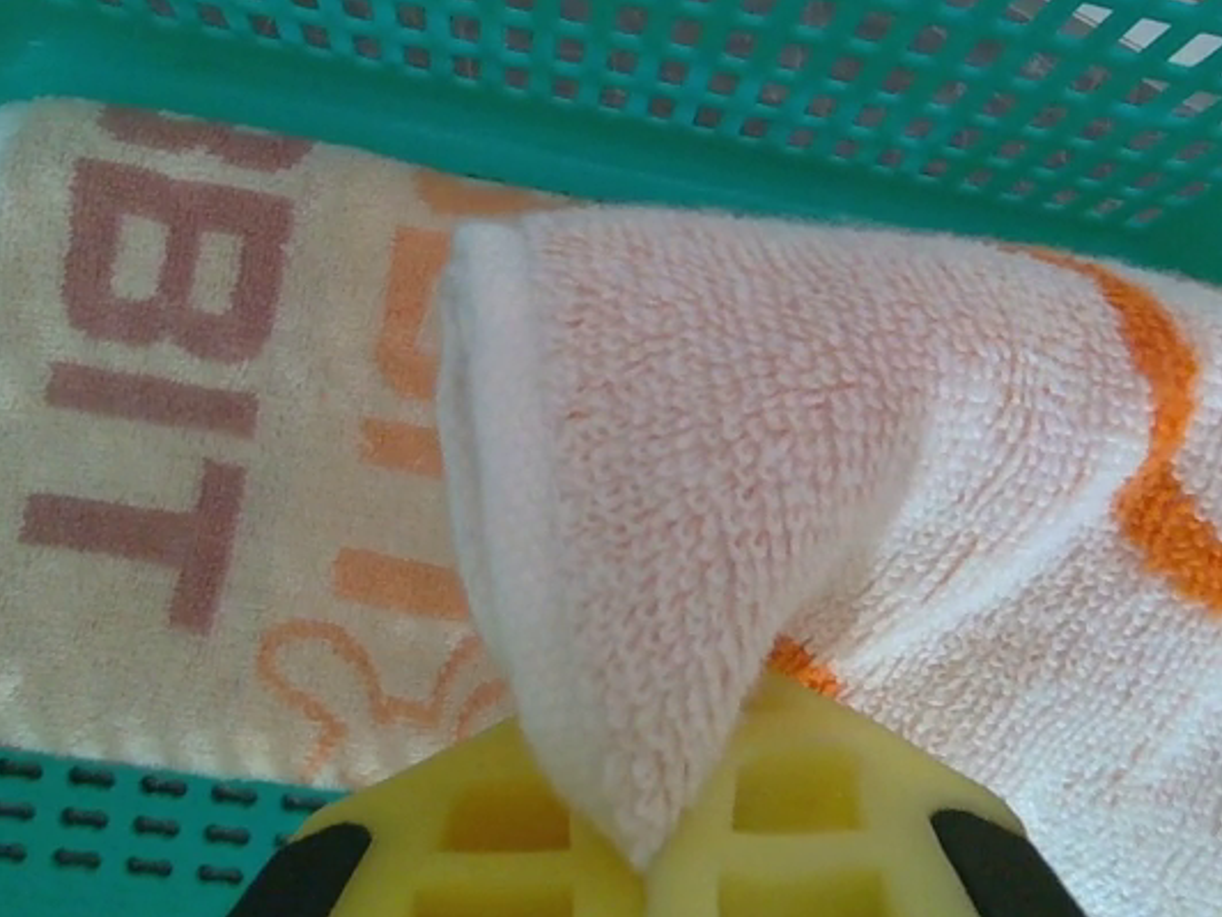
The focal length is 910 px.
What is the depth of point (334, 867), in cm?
6.0
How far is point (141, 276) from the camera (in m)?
0.179
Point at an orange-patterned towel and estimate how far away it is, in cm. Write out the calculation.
Location: (184, 568)
Opposite edges: (184, 766), (266, 137)
Apparent size = sqrt((266 - 184)^2 + (766 - 137)^2) = 634 px
True size: about 12.6 cm
Distance from the camera = focal length * true size / apparent size = 910 * 12.6 / 634 = 18.1 cm
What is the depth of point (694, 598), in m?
0.077
